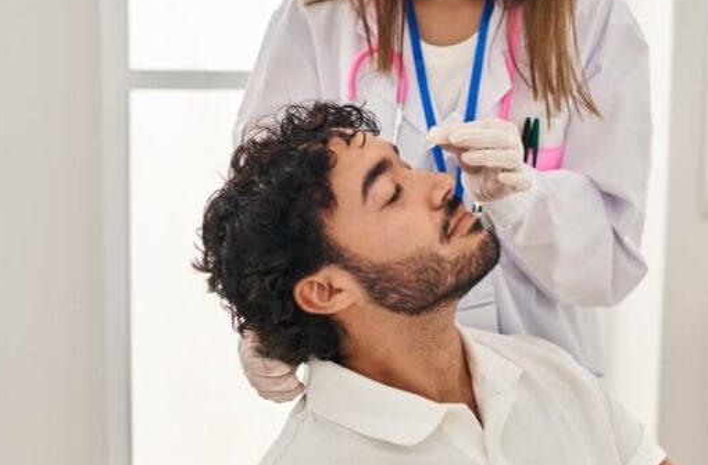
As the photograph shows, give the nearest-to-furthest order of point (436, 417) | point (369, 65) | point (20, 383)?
point (436, 417) → point (369, 65) → point (20, 383)

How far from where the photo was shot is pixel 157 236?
2.41 m

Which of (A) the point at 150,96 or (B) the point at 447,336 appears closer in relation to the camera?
(B) the point at 447,336

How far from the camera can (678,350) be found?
2.40 meters

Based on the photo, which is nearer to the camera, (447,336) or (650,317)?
(447,336)

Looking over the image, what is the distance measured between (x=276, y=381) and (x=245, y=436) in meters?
1.12

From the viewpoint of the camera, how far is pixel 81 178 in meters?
2.15

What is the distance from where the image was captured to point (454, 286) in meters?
1.33

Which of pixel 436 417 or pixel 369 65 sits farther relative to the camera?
pixel 369 65

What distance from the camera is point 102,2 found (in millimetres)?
2210

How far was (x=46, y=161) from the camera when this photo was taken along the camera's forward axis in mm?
2136

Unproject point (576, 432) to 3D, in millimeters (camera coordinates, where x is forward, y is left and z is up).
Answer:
(1443, -277, -249)

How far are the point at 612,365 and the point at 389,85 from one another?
4.21ft

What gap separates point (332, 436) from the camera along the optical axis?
1.29 m

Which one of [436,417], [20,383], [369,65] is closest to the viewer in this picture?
[436,417]

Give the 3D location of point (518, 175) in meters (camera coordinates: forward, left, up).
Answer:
(1.40, -0.20, 0.07)

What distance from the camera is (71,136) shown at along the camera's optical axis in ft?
7.00

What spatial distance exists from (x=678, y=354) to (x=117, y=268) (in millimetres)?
1160

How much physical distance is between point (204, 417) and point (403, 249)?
1.28 metres

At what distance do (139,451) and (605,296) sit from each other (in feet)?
4.15

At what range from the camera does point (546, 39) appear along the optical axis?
152 cm

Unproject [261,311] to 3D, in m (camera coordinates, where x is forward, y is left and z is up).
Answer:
(1.36, 0.10, -0.09)

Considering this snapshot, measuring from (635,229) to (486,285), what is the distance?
225 millimetres
